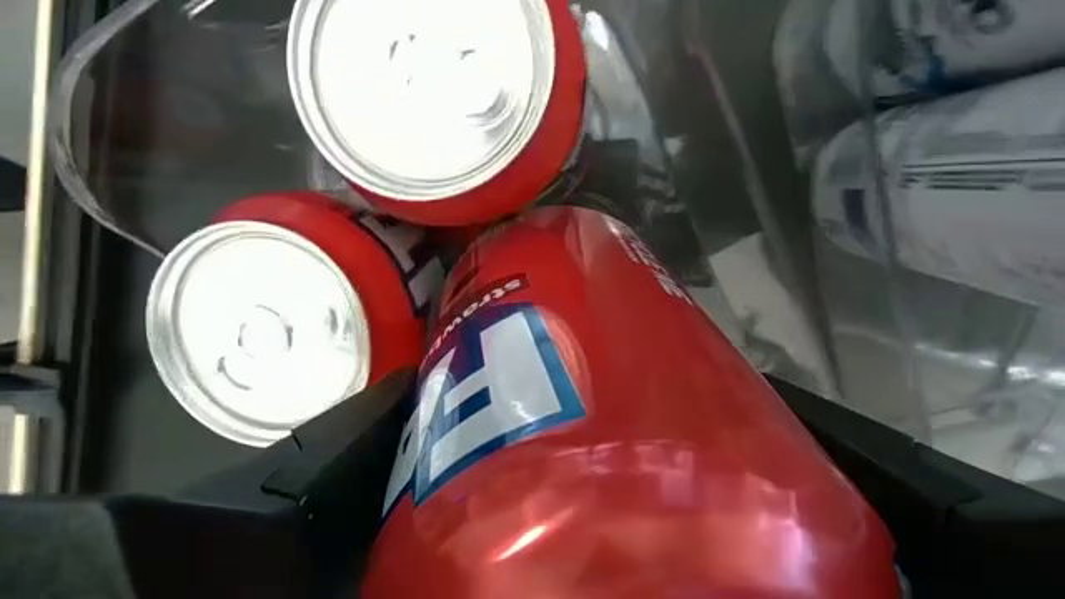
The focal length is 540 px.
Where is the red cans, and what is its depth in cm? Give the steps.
Location: (436, 100)
Edge pixels: (300, 113), (583, 113)
Size in pixels = 583 − 300 = 283 px
Real size ≈ 5.7 cm
Depth = focal length × real size / size in pixels = 540 × 5.7 / 283 = 10.9 cm
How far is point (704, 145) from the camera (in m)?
0.23
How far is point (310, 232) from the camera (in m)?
0.12
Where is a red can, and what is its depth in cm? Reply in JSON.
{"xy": [616, 450], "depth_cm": 5.7}
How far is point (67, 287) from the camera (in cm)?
24.9
